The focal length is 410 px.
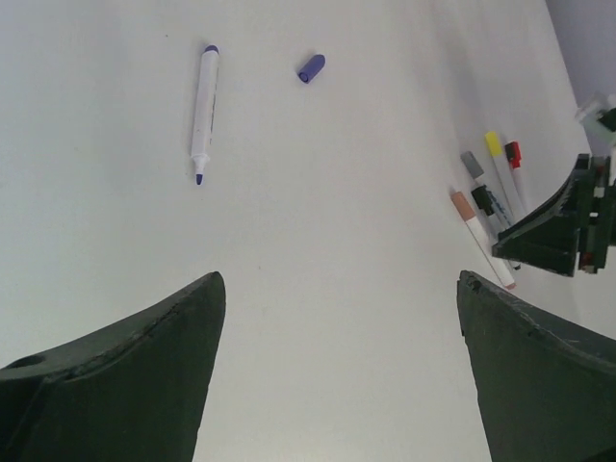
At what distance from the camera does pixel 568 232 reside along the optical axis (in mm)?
357

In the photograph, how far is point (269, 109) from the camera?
1.120 ft

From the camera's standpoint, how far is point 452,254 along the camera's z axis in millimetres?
408

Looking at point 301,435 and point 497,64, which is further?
point 497,64

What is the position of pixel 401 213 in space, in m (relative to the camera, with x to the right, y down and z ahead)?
(0.090, -0.017, 0.388)

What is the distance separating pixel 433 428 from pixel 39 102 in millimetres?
372

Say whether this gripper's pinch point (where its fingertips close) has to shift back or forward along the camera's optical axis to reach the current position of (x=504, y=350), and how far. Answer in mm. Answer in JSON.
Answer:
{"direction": "back", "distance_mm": 48}

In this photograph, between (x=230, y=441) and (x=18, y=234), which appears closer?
(x=18, y=234)

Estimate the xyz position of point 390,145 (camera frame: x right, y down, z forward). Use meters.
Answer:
(0.082, -0.084, 0.402)

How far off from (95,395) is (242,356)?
21.3 cm

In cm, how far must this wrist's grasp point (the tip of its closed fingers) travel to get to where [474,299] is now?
4.7

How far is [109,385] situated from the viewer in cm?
8.0

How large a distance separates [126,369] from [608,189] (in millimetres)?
380

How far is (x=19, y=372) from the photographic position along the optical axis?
0.07m

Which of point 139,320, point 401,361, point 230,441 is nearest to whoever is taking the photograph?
point 139,320

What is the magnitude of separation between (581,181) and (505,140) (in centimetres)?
19.6

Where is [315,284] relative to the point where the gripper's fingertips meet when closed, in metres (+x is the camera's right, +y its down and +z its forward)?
(-0.006, 0.023, 0.173)

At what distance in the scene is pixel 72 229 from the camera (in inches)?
9.96

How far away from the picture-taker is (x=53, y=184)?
254 mm

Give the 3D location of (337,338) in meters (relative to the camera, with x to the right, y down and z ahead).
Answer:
(0.024, 0.083, 0.320)

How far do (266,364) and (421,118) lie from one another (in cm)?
30.0

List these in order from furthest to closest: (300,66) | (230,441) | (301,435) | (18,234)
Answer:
(300,66)
(301,435)
(230,441)
(18,234)

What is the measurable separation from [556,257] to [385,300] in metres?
0.18

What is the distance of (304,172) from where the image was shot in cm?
34.4

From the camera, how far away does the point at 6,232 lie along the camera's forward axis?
238mm

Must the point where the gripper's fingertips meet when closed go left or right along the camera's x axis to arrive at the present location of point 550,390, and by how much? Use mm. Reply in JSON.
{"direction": "right", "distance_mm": 36}
